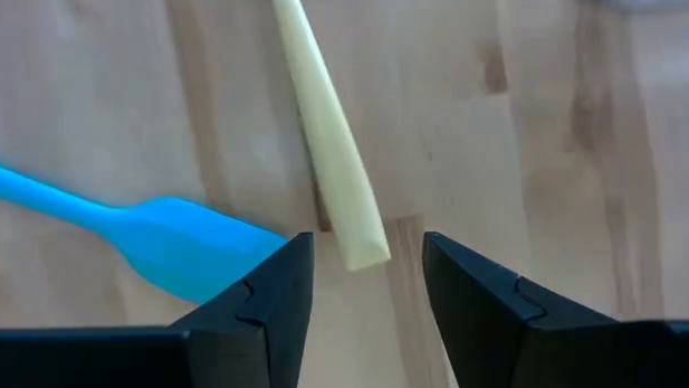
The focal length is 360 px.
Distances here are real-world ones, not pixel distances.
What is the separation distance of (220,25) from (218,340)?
0.14 m

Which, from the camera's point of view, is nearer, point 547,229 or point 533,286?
point 533,286

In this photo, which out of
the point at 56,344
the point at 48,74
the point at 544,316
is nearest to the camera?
the point at 56,344

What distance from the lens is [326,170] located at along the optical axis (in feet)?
0.48

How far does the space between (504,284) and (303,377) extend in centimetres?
11.6

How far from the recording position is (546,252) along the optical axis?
157 millimetres

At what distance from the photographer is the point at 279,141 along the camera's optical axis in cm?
14.8

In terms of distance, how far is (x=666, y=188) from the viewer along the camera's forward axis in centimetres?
15.6

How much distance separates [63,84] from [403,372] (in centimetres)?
18.5

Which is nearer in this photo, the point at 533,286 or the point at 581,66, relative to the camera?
the point at 533,286

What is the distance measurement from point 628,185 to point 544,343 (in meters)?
0.14

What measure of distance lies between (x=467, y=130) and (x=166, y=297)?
14.4cm

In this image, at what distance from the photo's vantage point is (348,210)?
0.466 feet

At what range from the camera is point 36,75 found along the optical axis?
14.2 cm

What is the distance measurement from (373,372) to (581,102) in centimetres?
14.5

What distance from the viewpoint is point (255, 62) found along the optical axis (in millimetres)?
145

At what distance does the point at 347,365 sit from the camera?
0.16 m

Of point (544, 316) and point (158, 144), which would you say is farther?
point (158, 144)

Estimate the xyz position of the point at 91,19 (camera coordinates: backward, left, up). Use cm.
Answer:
(-14.1, 10.0, 6.9)

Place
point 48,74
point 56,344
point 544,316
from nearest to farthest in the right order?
point 56,344, point 544,316, point 48,74

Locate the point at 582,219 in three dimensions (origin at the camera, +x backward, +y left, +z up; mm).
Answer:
(-156, -102, -11)

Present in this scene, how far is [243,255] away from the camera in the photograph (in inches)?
5.79

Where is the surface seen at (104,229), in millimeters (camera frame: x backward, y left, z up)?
(-144, 96, -14)
